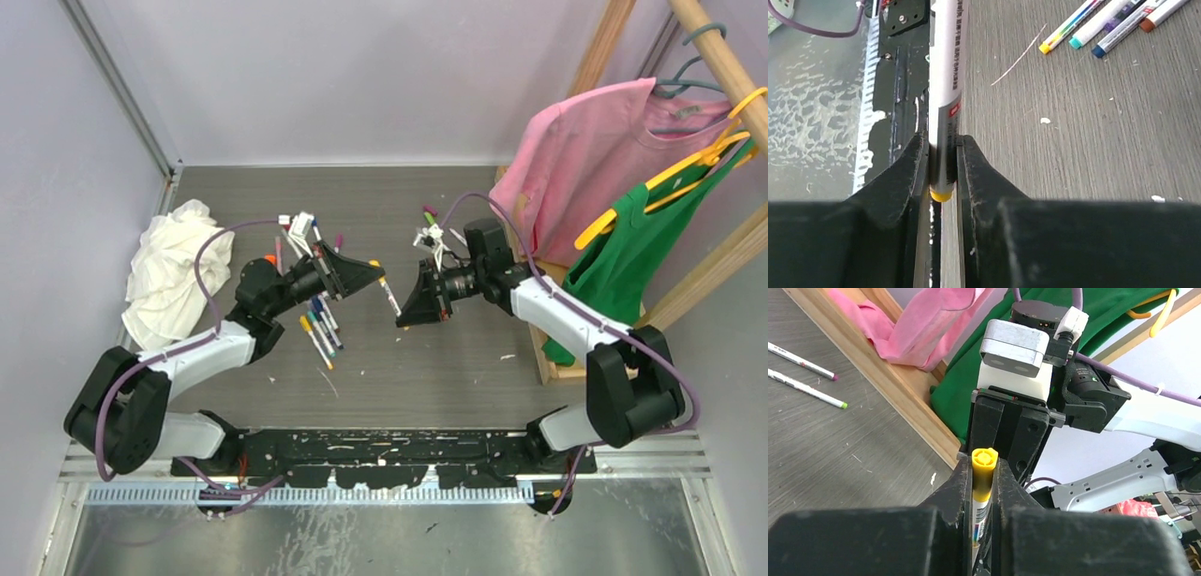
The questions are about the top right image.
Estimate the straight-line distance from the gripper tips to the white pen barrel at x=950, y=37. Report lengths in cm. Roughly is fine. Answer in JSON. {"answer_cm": 6}
